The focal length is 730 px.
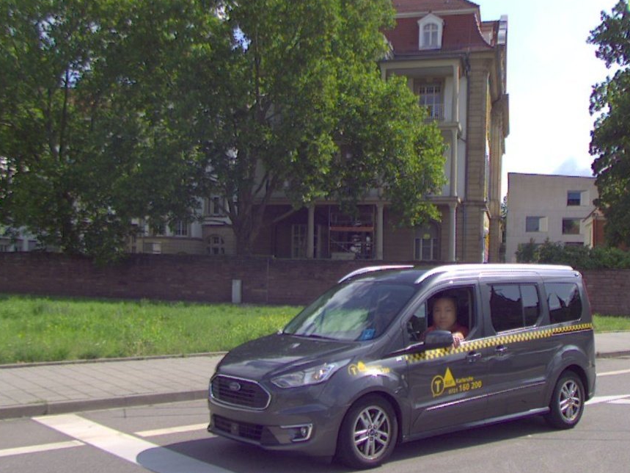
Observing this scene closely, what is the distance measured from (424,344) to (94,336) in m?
9.30

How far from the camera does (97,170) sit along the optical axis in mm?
38833

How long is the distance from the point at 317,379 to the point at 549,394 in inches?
126

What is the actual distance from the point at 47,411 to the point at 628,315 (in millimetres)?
26019

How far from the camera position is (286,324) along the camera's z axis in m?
7.67

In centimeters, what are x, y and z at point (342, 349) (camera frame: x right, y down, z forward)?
(24, 95, 623)

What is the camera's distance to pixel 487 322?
23.7 ft

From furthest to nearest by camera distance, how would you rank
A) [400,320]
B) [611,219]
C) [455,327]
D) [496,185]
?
[611,219]
[496,185]
[400,320]
[455,327]

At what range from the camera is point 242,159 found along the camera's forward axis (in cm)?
3863

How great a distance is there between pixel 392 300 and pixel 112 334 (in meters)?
8.16

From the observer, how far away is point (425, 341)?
258 inches

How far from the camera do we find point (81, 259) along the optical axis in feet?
131

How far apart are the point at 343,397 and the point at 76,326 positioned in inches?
415

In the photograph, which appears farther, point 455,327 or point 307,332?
point 455,327

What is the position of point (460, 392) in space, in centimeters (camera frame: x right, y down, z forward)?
(141, 145, 693)

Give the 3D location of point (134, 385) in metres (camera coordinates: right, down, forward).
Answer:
(-2.47, 1.98, 9.91)

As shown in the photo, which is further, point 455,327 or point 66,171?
point 66,171

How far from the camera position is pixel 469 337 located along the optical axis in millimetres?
7040

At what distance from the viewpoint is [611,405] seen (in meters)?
9.49

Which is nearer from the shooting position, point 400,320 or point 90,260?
point 400,320

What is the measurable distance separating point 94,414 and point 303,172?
2387 cm

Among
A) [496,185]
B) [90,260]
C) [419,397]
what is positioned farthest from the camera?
[496,185]

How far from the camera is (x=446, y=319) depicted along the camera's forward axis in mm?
7607
